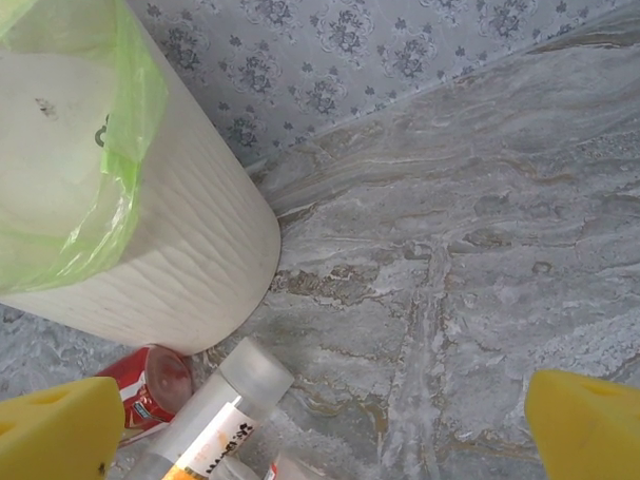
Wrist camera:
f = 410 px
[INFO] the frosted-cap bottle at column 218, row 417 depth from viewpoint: 32.0 cm
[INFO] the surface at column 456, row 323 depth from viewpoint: 33.7 cm
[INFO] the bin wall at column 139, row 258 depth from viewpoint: 27.7 cm
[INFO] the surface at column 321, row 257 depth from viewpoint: 42.9 cm
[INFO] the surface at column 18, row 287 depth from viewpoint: 22.0 cm
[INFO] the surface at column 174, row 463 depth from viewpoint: 31.3 cm
